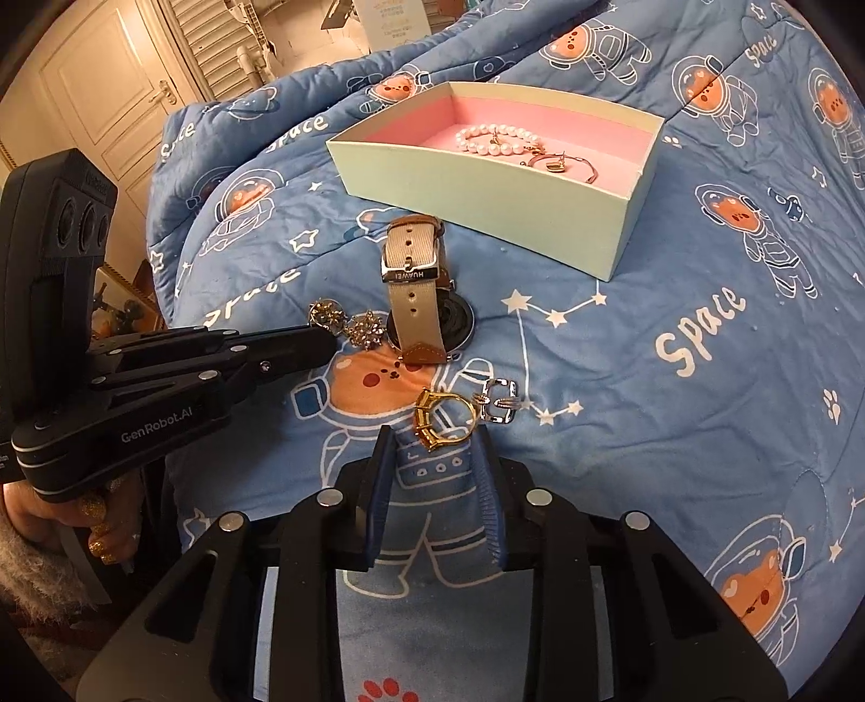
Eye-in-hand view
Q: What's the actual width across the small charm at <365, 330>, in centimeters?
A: 1.8cm.
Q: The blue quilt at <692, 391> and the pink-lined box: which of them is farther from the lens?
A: The pink-lined box.
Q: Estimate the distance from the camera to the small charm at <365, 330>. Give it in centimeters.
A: 15.3cm.
